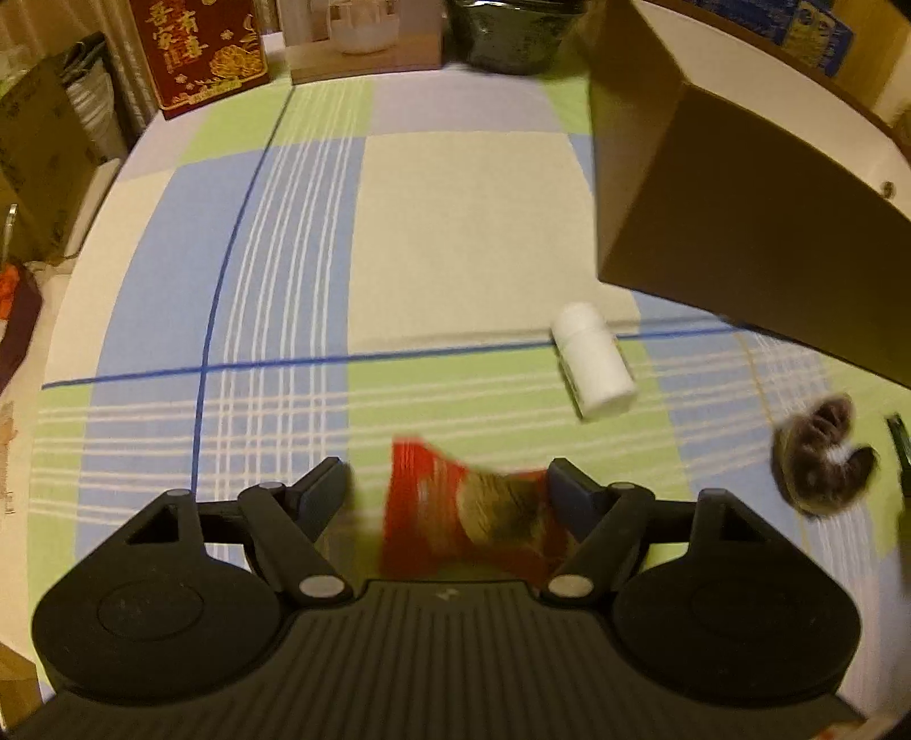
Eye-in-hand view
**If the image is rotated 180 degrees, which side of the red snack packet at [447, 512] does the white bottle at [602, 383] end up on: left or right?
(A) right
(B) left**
(B)

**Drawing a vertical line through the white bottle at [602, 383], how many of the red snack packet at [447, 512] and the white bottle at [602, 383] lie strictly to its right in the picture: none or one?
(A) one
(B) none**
(B)

